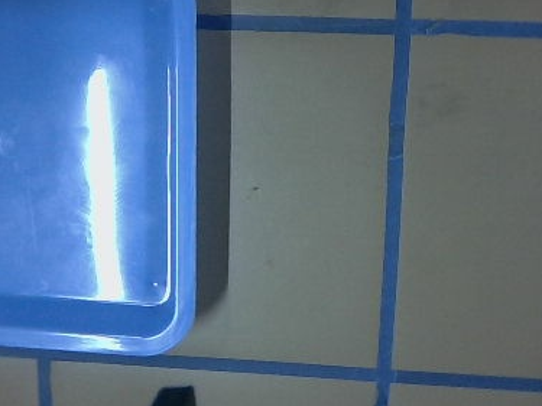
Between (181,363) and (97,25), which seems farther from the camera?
(181,363)

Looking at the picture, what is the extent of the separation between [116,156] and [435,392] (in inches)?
10.72

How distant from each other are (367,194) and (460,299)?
96 millimetres

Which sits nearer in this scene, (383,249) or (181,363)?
(383,249)

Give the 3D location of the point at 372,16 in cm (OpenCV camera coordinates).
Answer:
(6.3, -11.7, 41.3)

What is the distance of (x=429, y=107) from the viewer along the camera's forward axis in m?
0.421

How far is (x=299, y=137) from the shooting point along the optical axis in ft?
1.446

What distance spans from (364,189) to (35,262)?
23.6cm

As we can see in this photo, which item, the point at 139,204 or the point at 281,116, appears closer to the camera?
the point at 281,116

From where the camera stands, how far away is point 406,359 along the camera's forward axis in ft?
1.530

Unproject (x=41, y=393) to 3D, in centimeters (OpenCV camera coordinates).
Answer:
(-16.5, 13.8, 52.1)

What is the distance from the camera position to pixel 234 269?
47.1 cm

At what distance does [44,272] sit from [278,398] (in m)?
0.187

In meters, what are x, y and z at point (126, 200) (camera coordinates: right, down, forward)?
(-0.097, -0.002, 0.472)

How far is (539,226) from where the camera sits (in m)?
0.428

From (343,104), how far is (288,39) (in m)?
0.055

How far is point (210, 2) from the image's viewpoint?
1.408 ft

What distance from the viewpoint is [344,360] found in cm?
47.4

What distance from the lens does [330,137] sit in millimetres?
437

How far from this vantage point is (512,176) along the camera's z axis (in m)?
0.423

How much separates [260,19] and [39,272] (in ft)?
0.775
